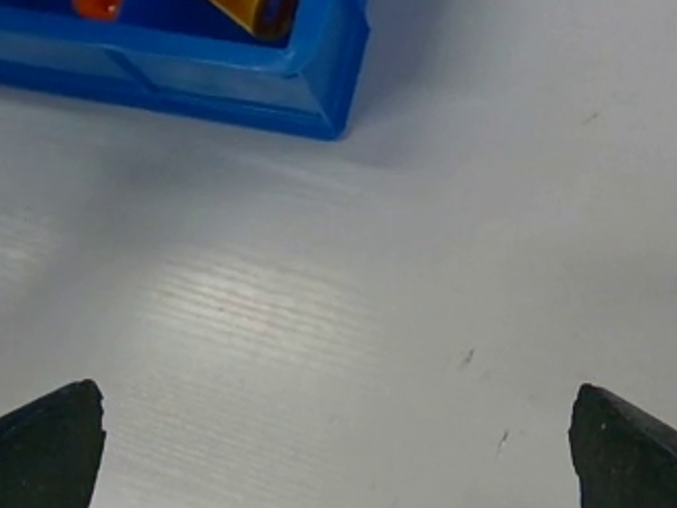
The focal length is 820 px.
Q1. Give me the range from the camera to the tray located at x=96, y=53. Give it in centimetres.
A1. 33.4 cm.

Q2. Find the depth of the spot at pixel x=425, y=263. Give it in centimetres.
A2. 35.3 cm.

Q3. How far is the spot at pixel x=546, y=230 located from the tray located at x=96, y=53? Give it in centimetres.
A3. 19.8 cm.

